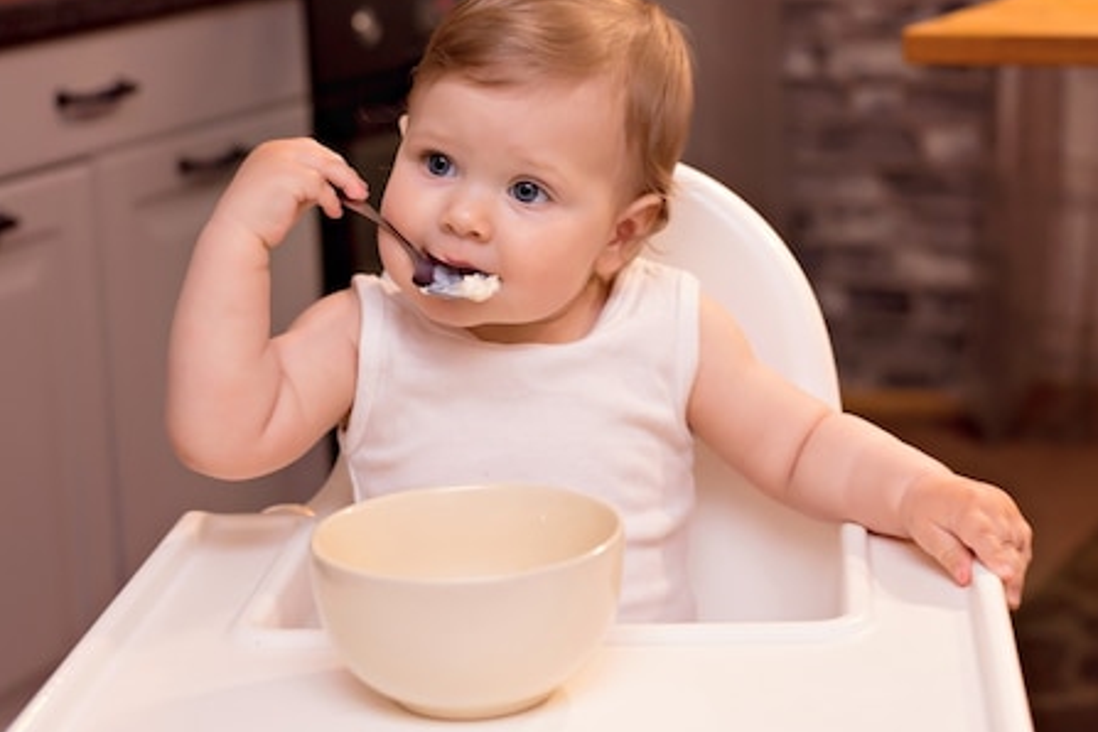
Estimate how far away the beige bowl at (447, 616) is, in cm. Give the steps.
Opposite edges: (314, 602), (617, 602)
True size: about 13.2 cm
Apparent size = 617 - 314 = 303 px
Focal length: about 2120 px
Distance = focal length * true size / apparent size = 2120 * 13.2 / 303 = 92.4 cm
